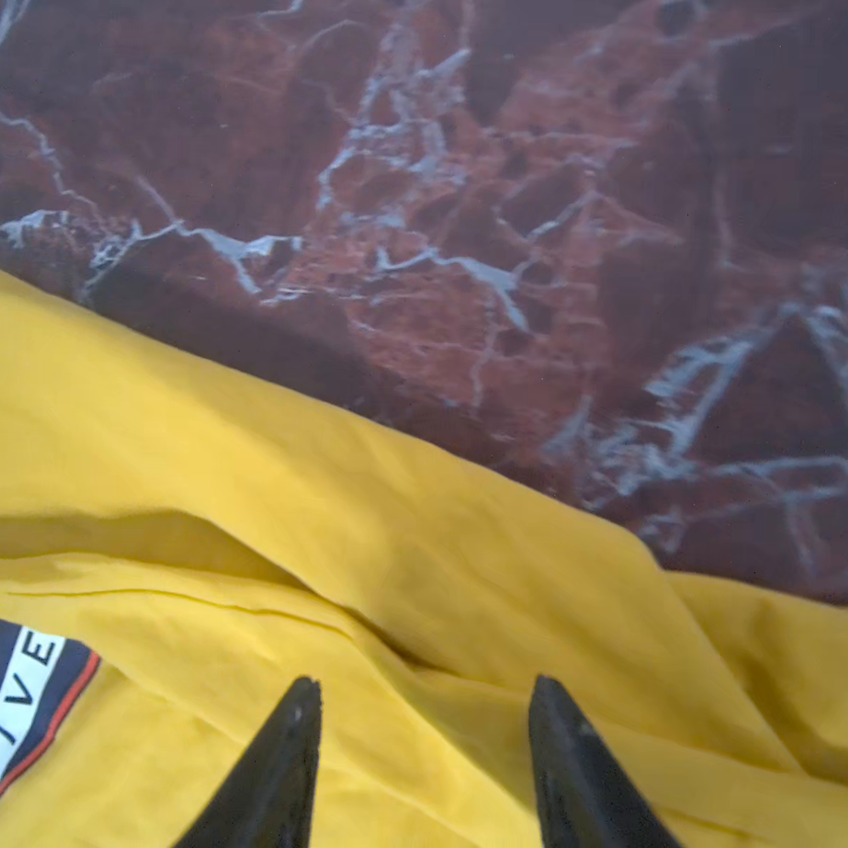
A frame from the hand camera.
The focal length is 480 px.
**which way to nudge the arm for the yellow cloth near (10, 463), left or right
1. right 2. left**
2.

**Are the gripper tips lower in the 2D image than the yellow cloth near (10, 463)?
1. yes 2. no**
1.

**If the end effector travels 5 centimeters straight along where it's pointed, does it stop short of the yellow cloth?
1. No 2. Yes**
2.

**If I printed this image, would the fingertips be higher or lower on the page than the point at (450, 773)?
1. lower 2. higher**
2.

